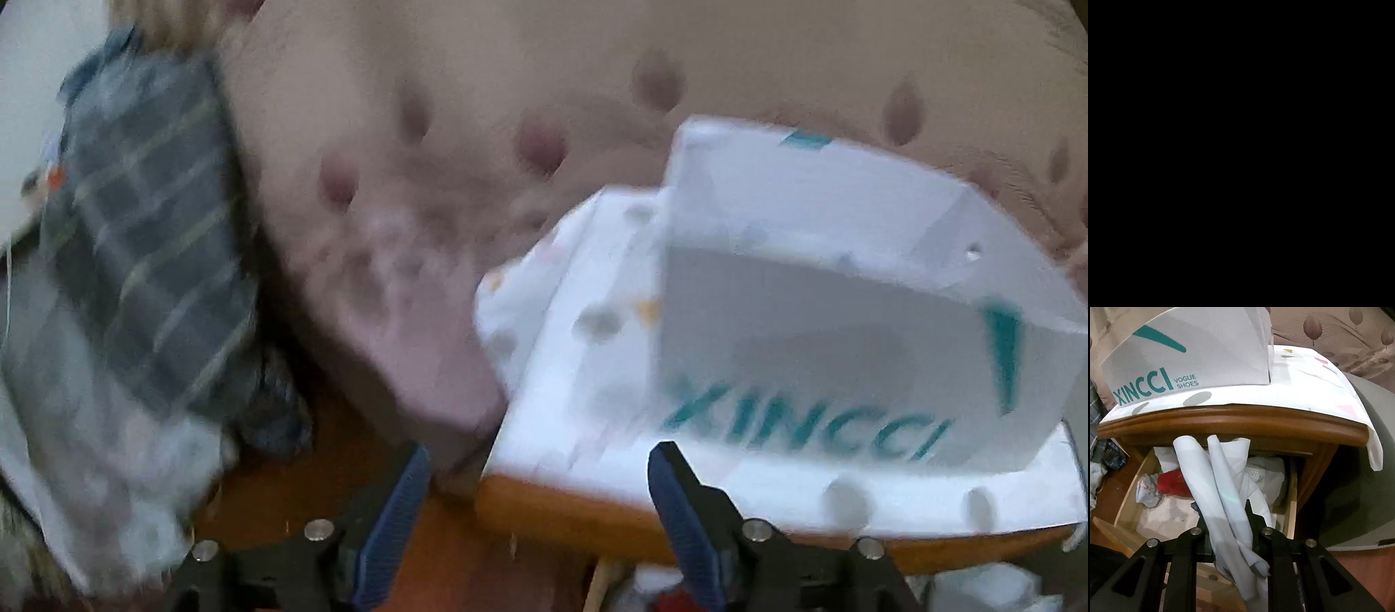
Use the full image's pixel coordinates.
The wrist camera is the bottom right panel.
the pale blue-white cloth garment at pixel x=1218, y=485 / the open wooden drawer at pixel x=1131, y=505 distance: 330 mm
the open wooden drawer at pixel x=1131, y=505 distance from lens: 268 mm
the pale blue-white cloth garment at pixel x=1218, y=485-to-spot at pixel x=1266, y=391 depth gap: 41 mm
